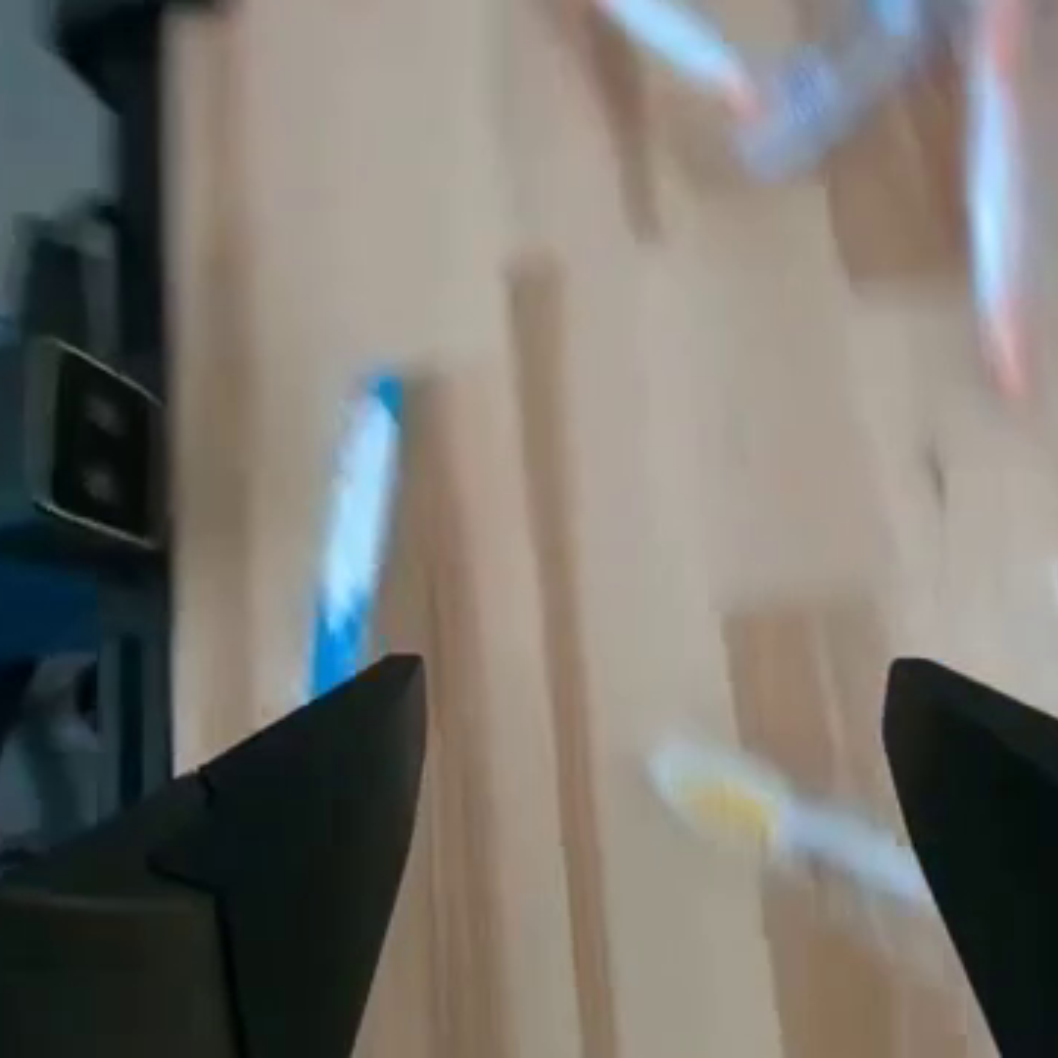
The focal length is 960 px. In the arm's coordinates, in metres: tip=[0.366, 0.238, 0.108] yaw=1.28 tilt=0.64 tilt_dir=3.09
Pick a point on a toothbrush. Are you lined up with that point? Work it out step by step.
Toothbrush: at (721, 789)
Going straight down, the gripper lands at: (702, 740)
Error right in the picture: about 0.004 m
Error up in the picture: about -0.011 m
Picture right, in the arm's axes = (cos(yaw), sin(yaw)) = (cos(1.28), sin(1.28)) = (0.287, 0.958)
Picture up, in the arm's axes = (-sin(yaw), cos(yaw)) = (-0.958, 0.287)
Move = error right * picture right + error up * picture up = 0.004 * (0.287, 0.958) + (-0.011) * (-0.958, 0.287) = (0.012, 0.001) m
New position = tip + move = (0.366, 0.238) + (0.012, 0.001) = (0.378, 0.239) m
Distance to move = sqrt(0.012^2 + 0.001^2) = 0.012 m
Lined up (within 0.02 m)? 0.012 < 0.02, so yes
